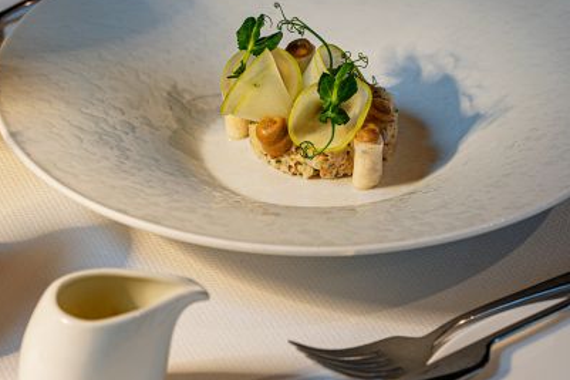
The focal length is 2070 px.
**What's the apple slice at (321,128)'s width? Measure in millimeters.**
37

